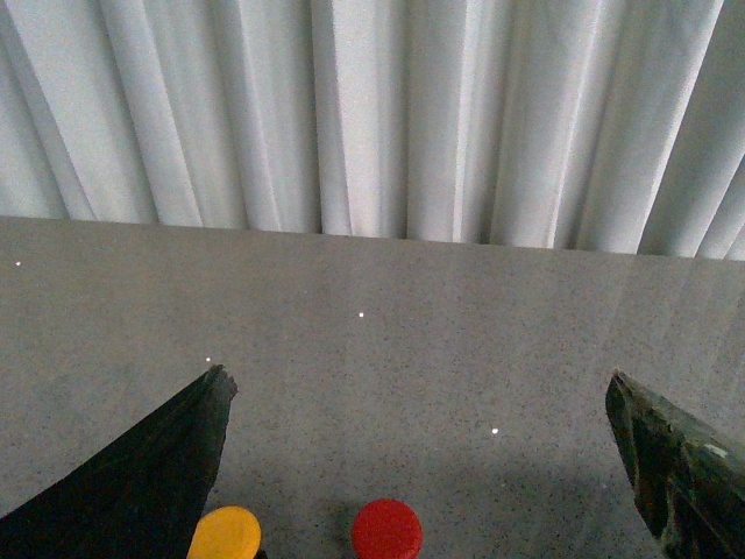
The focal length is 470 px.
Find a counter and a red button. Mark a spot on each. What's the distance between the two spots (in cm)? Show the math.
Counter: pixel (466, 326), depth ≈ 52.7 cm
Red button: pixel (385, 530), depth ≈ 24.4 cm
Gap in the image plane ≈ 12.9 cm
Depth gap = 52.7 - 24.4 = 28.3 cm
Straight-line distance = √(gap in the image plane² + depth gap²) = √(12.9² + 28.3²) = 31.1 cm
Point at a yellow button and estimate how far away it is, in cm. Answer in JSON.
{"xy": [225, 532], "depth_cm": 24.4}
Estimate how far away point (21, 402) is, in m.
0.429
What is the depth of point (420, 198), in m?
0.651
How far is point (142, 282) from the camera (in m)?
0.615
